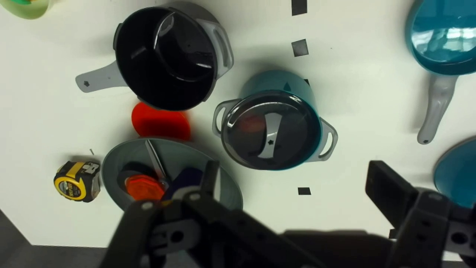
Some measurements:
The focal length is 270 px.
If the lid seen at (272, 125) were pushed toward the right edge of the photo, would it get horizontally farther from the tape measure?
Answer: yes
Drawing a vertical divider line midway between the lid and the tape measure, which side of it is the tape measure on, left or right?
Answer: left
Sorting objects by depth in ascending order, with depth measured from the camera, which comes last, the lid or the tape measure?
Answer: the tape measure
